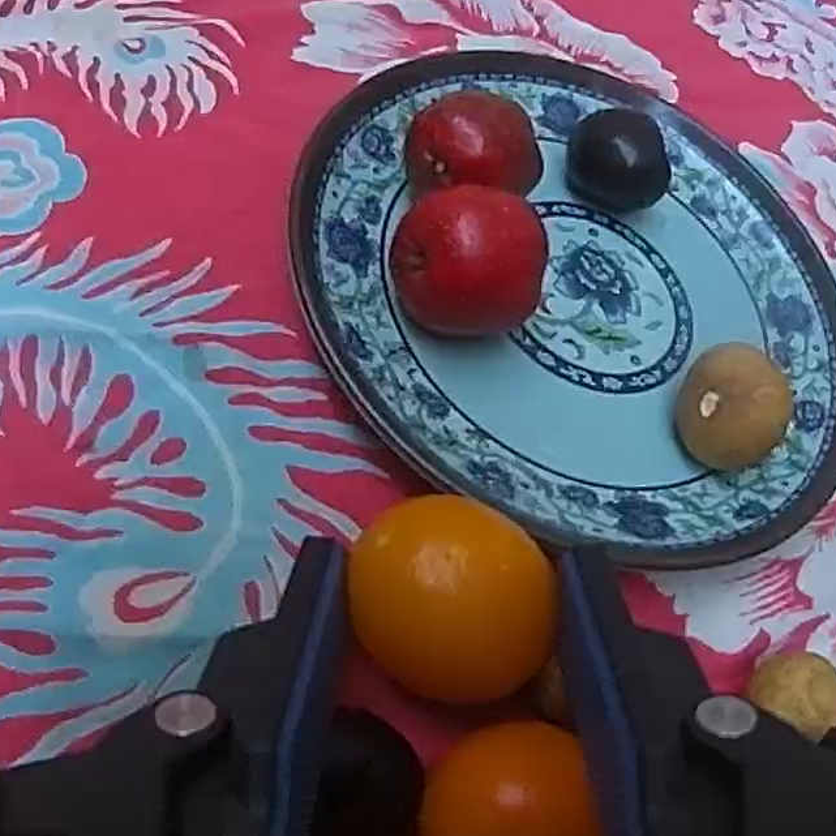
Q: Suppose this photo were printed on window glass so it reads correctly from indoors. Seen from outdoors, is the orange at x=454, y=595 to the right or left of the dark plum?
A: Right
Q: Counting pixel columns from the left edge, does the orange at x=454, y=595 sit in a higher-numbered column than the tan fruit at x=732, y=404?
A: No
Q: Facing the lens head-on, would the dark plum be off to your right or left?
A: Left
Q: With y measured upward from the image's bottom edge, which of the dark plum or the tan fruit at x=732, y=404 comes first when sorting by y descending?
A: The dark plum
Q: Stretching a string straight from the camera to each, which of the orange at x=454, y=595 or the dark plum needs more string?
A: The dark plum
